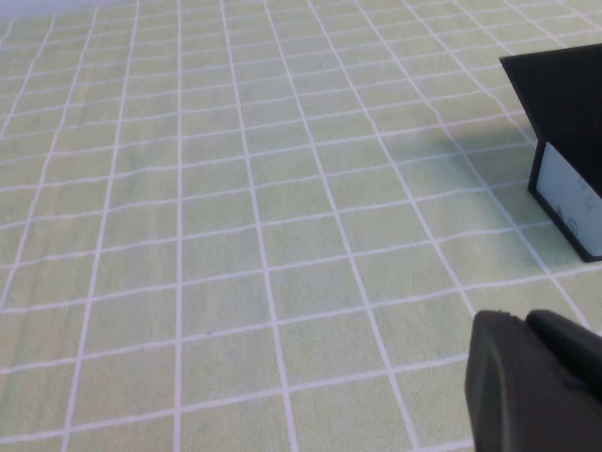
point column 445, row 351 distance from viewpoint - 27 centimeters
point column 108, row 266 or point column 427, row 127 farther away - Point column 427, row 127
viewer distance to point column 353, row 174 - 38 centimeters
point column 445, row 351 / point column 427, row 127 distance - 20 centimeters
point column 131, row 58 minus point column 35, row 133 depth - 10 centimeters
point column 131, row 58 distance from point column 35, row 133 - 14 centimeters
